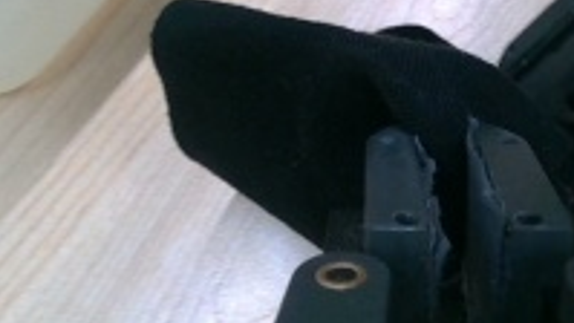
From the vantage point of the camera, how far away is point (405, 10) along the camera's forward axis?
0.674 feet

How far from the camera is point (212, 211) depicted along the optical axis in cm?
19.9

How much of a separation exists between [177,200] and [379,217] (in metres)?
0.138

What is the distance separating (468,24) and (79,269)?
14.5 centimetres

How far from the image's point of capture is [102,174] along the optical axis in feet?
0.681

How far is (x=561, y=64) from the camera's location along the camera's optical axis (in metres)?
0.156

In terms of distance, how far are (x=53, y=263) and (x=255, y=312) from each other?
6.4 cm

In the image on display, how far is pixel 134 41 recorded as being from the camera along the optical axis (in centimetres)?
21.8

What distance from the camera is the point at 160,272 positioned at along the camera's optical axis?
19.7cm

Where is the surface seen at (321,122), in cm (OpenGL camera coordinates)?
(0.6, 0.6, -9.7)

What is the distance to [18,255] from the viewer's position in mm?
205

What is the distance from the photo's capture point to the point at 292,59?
9.6cm

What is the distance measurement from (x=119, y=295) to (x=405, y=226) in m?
0.146

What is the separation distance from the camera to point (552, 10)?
6.42 inches

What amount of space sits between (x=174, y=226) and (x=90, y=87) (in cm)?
5.5

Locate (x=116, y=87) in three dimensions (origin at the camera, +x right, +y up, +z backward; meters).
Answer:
(-0.054, 0.024, -0.214)

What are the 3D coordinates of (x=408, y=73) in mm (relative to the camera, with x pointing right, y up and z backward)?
(18, 13, -90)
